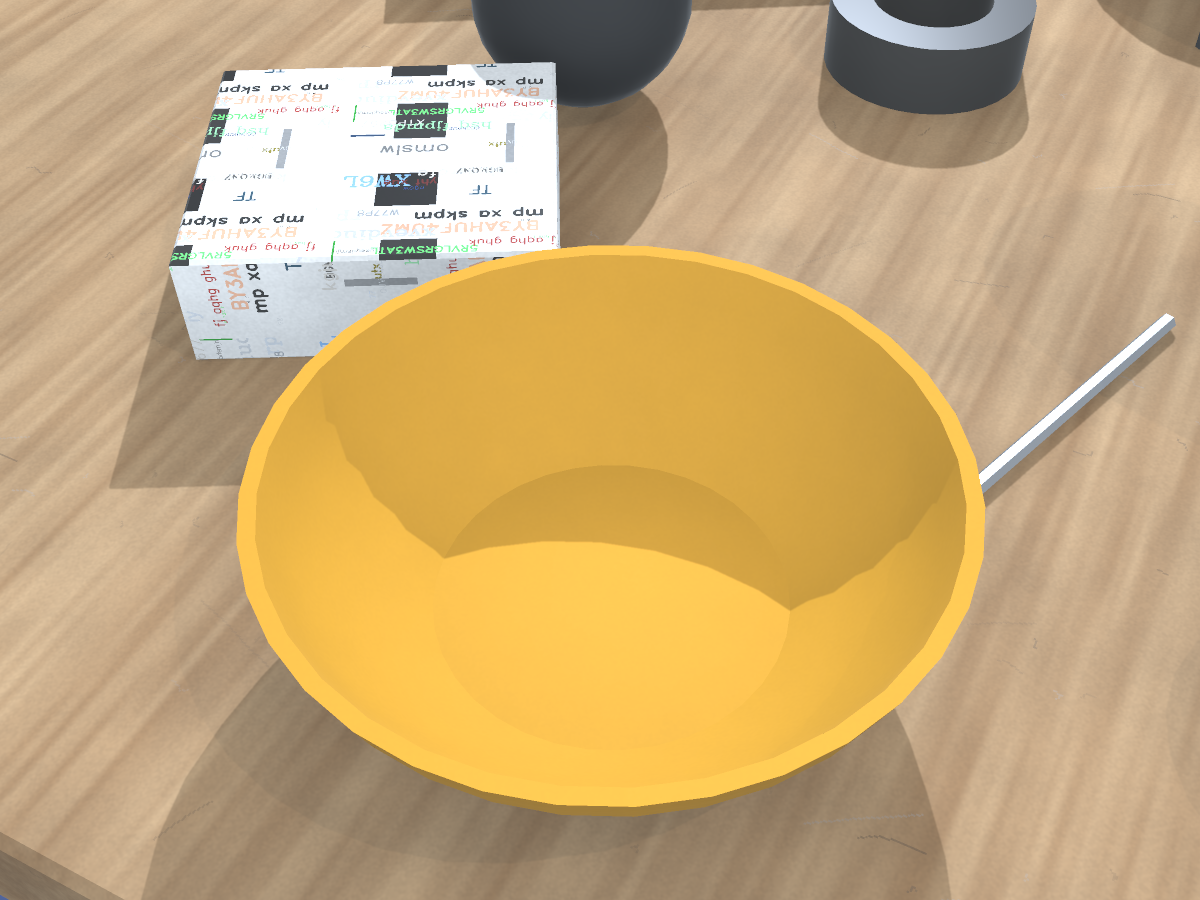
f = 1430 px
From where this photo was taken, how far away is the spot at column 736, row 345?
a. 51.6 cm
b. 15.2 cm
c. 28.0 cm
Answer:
c.
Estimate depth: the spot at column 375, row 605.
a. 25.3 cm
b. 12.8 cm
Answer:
a.
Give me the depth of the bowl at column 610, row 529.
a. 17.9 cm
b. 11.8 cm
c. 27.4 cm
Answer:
c.
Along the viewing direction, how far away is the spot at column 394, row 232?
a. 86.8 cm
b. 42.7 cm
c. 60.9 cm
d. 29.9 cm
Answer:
d.
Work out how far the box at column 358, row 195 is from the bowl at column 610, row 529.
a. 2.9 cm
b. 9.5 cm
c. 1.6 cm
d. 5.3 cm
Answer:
b.
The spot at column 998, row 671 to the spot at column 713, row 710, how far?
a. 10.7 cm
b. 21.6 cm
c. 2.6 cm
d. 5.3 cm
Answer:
d.
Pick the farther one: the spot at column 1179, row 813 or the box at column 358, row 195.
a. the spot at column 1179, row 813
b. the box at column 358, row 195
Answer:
b.
